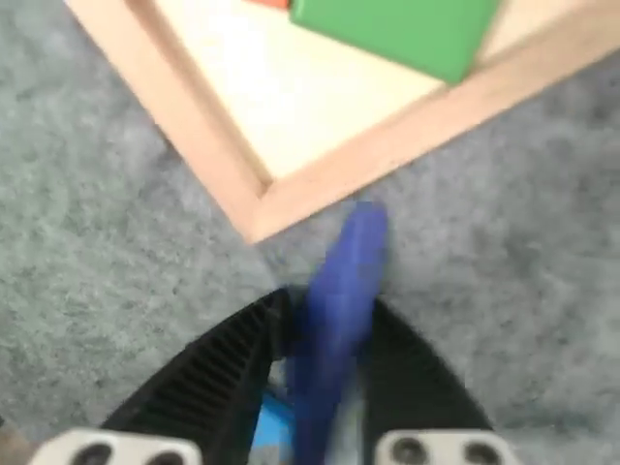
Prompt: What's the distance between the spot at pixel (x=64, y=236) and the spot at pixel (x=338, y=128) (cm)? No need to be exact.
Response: The distance is about 8 cm.

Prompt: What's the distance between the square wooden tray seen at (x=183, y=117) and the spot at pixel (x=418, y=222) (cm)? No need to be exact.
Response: The distance is about 6 cm.

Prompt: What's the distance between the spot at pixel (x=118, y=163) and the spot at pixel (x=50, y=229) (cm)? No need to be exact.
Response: The distance is about 3 cm.

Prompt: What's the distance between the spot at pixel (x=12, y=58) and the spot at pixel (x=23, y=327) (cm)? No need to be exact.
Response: The distance is about 8 cm.

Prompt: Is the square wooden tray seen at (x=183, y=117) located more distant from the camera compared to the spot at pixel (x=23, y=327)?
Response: No

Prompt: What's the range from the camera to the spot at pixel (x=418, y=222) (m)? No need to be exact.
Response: It's 0.11 m away.

